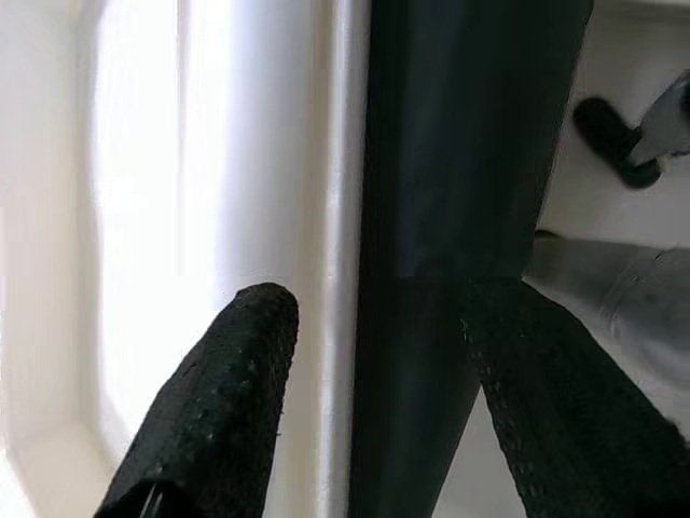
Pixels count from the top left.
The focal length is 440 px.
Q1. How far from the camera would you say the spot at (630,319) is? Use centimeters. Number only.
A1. 28.3

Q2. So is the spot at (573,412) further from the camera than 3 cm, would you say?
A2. Yes.

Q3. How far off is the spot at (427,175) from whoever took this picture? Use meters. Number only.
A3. 0.124

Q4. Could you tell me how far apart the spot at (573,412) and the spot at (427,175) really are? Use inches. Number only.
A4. 3.0

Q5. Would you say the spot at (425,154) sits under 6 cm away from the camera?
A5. No.

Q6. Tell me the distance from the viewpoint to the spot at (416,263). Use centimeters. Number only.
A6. 13.2

